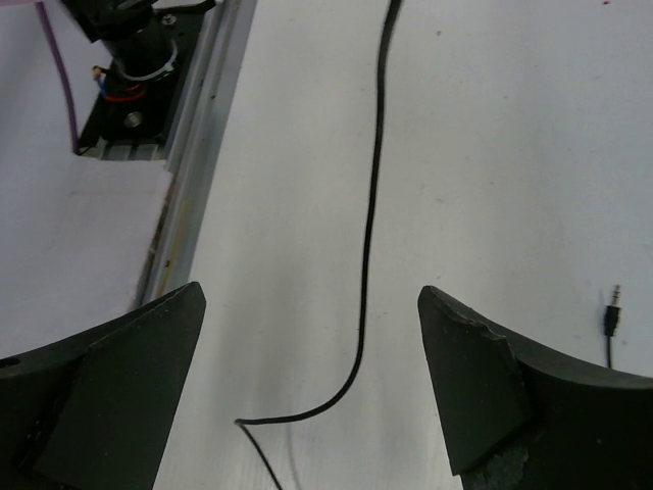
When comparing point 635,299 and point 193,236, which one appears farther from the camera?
point 193,236

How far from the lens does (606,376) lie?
7.0 centimetres

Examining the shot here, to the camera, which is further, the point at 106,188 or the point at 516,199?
the point at 106,188

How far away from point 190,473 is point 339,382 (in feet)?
0.384

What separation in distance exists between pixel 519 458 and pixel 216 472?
244 millimetres

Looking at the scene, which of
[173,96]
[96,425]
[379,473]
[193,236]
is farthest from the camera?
[173,96]

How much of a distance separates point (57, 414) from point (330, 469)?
0.734 feet

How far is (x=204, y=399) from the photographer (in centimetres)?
28.6

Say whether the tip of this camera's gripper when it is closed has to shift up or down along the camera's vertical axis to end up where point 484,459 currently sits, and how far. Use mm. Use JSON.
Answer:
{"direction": "down", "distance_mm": 32}

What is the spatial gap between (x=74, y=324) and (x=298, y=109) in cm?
27.5

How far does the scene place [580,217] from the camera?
0.995ft

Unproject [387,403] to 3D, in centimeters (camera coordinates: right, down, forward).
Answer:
(4.1, 10.3, 26.8)

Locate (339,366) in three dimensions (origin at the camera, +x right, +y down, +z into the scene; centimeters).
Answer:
(0.9, 8.2, 28.3)

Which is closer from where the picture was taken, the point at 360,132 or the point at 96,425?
the point at 96,425

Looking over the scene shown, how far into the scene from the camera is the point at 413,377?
0.895ft

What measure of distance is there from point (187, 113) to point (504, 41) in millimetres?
328

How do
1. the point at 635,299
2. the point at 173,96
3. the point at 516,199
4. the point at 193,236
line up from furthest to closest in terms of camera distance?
the point at 173,96, the point at 193,236, the point at 516,199, the point at 635,299

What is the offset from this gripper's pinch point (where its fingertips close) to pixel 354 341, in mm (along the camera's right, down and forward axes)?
(26, 49, 139)

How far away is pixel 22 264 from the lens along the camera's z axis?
35.9cm

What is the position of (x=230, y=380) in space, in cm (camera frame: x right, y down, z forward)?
(-7.0, 9.4, 29.0)

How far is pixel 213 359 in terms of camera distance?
11.72 inches

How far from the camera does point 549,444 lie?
67mm

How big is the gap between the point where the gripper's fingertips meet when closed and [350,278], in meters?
0.162

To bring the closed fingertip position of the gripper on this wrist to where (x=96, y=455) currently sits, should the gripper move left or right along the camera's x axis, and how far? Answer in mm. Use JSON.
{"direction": "left", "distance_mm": 41}

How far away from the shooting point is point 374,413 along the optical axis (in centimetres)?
26.7

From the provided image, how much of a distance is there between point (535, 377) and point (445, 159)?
29.6 cm

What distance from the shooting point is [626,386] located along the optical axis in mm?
52
